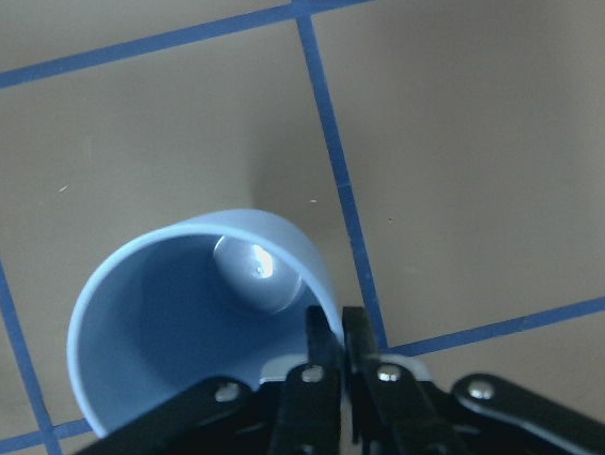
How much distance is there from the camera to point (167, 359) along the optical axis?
19.1cm

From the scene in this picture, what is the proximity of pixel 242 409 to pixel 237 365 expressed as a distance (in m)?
0.101

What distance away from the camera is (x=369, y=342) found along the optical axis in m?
0.133

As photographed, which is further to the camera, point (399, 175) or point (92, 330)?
point (399, 175)

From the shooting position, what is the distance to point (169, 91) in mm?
321

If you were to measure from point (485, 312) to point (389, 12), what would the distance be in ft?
0.688

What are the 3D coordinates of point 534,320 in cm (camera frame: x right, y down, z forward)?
(16.0, 6.4, 34.6)

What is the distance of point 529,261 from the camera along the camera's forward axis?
13.41 inches

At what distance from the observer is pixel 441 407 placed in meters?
0.108

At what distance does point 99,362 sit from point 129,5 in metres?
0.245

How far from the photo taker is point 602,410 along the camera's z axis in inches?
13.96

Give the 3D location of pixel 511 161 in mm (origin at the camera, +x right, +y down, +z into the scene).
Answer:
(139, -44, 332)

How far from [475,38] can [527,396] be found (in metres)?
0.276

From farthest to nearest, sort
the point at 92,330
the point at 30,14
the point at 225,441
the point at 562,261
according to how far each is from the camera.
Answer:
the point at 562,261
the point at 30,14
the point at 92,330
the point at 225,441

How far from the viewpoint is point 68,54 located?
12.44 inches

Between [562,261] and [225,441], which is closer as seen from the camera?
[225,441]

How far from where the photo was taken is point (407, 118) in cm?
32.6

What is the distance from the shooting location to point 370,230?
335mm

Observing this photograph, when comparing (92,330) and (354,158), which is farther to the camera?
(354,158)

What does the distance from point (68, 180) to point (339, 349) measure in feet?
0.856

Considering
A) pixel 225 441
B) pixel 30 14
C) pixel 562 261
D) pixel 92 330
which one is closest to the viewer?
pixel 225 441

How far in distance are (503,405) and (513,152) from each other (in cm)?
26.5

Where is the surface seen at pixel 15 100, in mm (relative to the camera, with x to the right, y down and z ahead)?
(-185, -82, 319)
